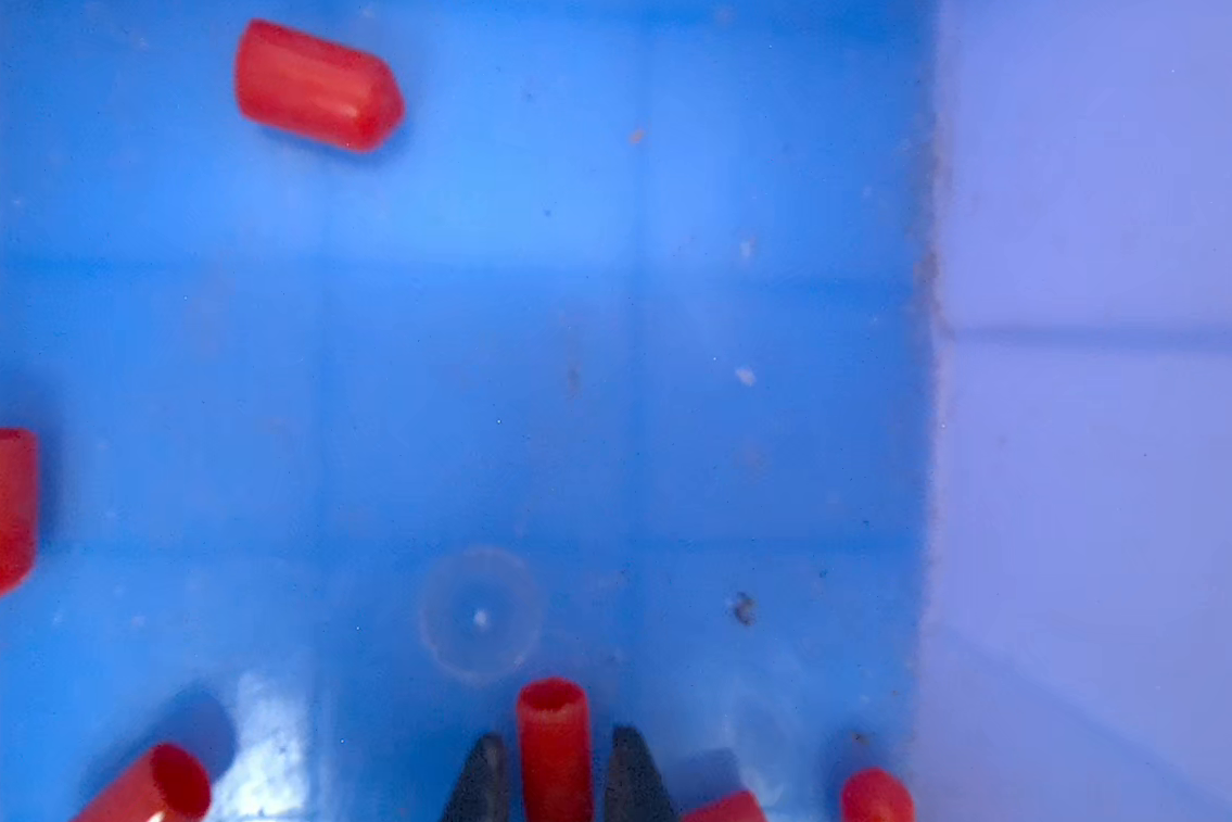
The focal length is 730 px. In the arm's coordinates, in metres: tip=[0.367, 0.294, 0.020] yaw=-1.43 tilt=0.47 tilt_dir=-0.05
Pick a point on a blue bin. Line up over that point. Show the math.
Blue bin: at (951, 340)
Going straight down, the gripper lands at: (571, 769)
Error right in the image: about 0.052 m
Error up in the image: about 0.053 m
Image right, in the arm's axes = (cos(yaw), sin(yaw)) = (cos(-1.43), sin(-1.43)) = (0.140, -0.990)
Image up, in the arm's axes = (-sin(yaw), cos(yaw)) = (0.990, 0.140)
Move = error right * image right + error up * image up = 0.052 * (0.140, -0.990) + 0.053 * (0.990, 0.140) = (0.060, -0.044) m
Target = tip + move = (0.367, 0.294) + (0.060, -0.044) = (0.427, 0.250) m
Distance to move = sqrt(0.060^2 + (-0.044)^2) = 0.074 m
Lined up before the move (within 0.02 m)? 0.074 >= 0.02, so no
